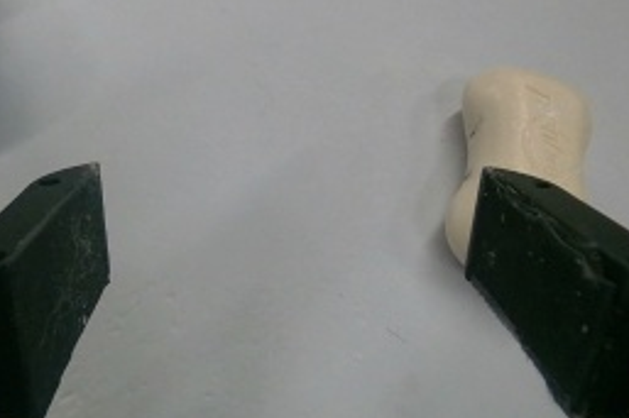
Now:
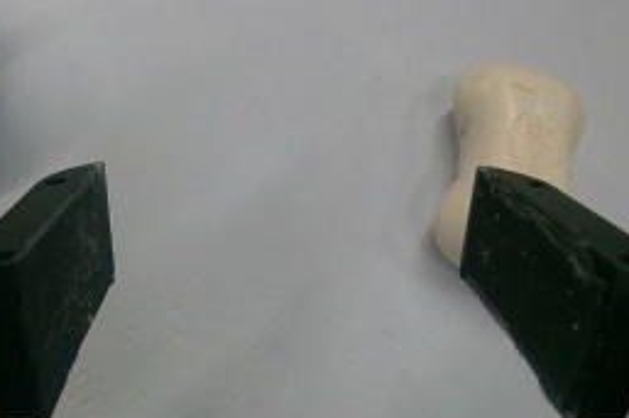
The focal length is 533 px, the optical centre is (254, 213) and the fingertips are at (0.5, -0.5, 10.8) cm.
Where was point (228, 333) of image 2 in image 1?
[226, 326]
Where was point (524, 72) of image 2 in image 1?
[537, 76]
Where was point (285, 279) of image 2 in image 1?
[288, 273]
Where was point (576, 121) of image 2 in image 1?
[586, 125]
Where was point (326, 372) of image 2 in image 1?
[330, 372]
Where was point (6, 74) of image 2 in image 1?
[0, 31]
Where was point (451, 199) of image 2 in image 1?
[460, 198]
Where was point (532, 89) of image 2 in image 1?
[545, 93]
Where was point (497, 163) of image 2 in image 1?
[507, 164]
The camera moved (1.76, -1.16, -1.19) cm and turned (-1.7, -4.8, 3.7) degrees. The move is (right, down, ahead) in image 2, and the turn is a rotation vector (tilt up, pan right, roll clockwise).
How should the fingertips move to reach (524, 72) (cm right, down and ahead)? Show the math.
In image 1: (537, 76)
Lens distortion: small
Without the rotation = (537, 76) rotated by (1.7, 4.8, -3.7) degrees = (589, 31)
Disparity in x = 589 - 524 = 65 px
Pixels from centre = 589 - 254 = 335 px
Depth = (focal length * move right - pixels from centre * move ahead) / disparity = (533 * 1.76 - 335 * (-1.19)) / 65 = (938.08 - (-398.65)) / 65 = 1336.73 / 65 = 20.6 cm
Right of the camera = (x - centre x) * depth / focal length = (524 - 254) * 20.6 / 533 = 10.4 cm
Down from the camera = (y - centre y) * depth / focal length = (72 - 213) * 20.6 / 533 = -5.4 cm
From the fingertips = (right, down, depth) - fingertips = (10.4, -5.4, 20.6) - (0.5, -0.5, 10.8) = (9.9, -4.9, 9.8) cm
Would closing now pinch that exact spot? no
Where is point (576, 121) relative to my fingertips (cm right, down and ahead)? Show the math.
In image 1: (586, 125)
Lens distortion: small
Without the rotation = (586, 125) rotated by (1.7, 4.8, -3.7) degrees = (646, 79)
Disparity in x = 646 - 576 = 70 px
Pixels from centre = 646 - 254 = 392 px
Depth = (focal length * move right - pixels from centre * move ahead) / disparity = (533 * 1.76 - 392 * (-1.19)) / 70 = (938.08 - (-466.48)) / 70 = 1404.56 / 70 = 20.1 cm
Right of the camera = (x - centre x) * depth / focal length = (576 - 254) * 20.1 / 533 = 12.1 cm
Down from the camera = (y - centre y) * depth / focal length = (121 - 213) * 20.1 / 533 = -3.5 cm
From the fingertips = (right, down, depth) - fingertips = (12.1, -3.5, 20.1) - (0.5, -0.5, 10.8) = (11.6, -3.0, 9.3) cm
Would closing now pinch that exact spot? no
